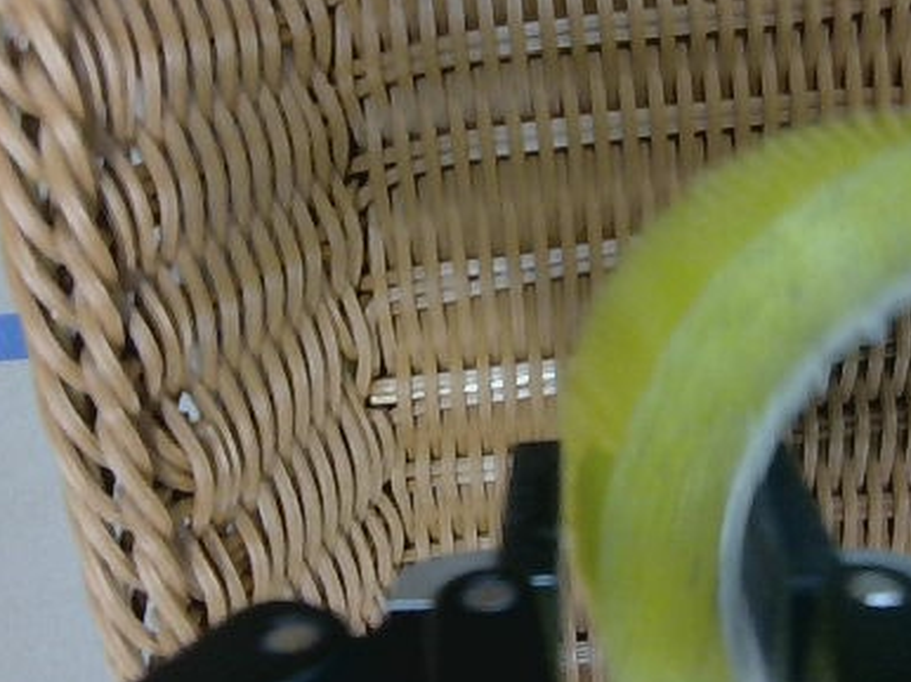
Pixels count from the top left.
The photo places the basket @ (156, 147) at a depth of 173 millimetres.
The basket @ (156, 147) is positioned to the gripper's left.
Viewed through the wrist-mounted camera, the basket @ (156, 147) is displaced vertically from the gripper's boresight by 49 millimetres up.
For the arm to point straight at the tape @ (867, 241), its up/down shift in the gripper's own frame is 43 millimetres up.
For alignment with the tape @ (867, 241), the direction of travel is right.
